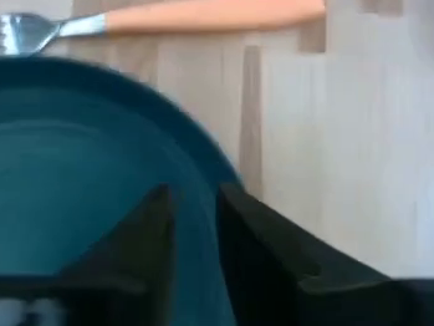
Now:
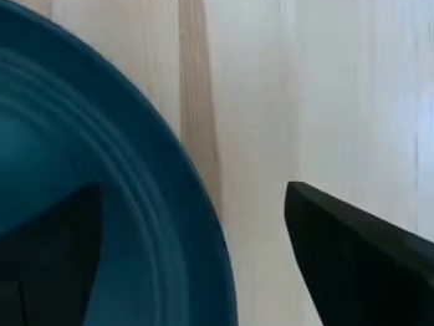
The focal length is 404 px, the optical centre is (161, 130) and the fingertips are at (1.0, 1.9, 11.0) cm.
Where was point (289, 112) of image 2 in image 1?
[318, 178]
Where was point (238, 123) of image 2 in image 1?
[279, 182]
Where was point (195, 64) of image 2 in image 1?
[251, 135]
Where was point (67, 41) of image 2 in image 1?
[159, 98]
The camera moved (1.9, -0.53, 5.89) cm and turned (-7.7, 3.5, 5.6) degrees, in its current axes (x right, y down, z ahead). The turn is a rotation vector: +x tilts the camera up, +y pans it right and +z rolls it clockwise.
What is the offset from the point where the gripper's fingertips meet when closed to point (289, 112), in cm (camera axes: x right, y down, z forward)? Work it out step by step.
In image 1: (318, 178)
Lens distortion: small
Corrected for the turn = (318, 178) rotated by (7.7, -3.5, -5.6) degrees = (291, 109)
Shift in y = 109 - 112 = -3 px, too small to triangulate
Estimated depth ≈ 14.7 cm
Right of the camera = (x - centre x) * depth / focal length = (289 - 161) * 14.7 / 404 = 4.7 cm
Down from the camera = (y - centre y) * depth / focal length = (112 - 130) * 14.7 / 404 = -0.7 cm
From the fingertips = (right, down, depth) - fingertips = (4.7, -0.7, 14.7) - (1.0, 1.9, 11.0) = (3.7, -2.6, 3.7) cm
Between the fingers? no
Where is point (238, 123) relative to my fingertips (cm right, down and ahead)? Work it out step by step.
In image 1: (279, 182)
Lens distortion: small
Corrected for the turn = (279, 182) rotated by (7.7, -3.5, -5.6) degrees = (254, 117)
Shift in x = 254 - 238 = 16 px
Pixels from centre = 254 - 161 = 93 px
Depth = (focal length * move right - pixels from centre * move ahead) / shift = (404 * 1.9 - 93 * 5.89) / 16 = (767.6 - 547.77) / 16 = 219.83 / 16 = 13.7 cm
Right of the camera = (x - centre x) * depth / focal length = (238 - 161) * 13.7 / 404 = 2.6 cm
Down from the camera = (y - centre y) * depth / focal length = (123 - 130) * 13.7 / 404 = -0.2 cm
From the fingertips = (right, down, depth) - fingertips = (2.6, -0.2, 13.7) - (1.0, 1.9, 11.0) = (1.6, -2.1, 2.7) cm
Between the fingers? no
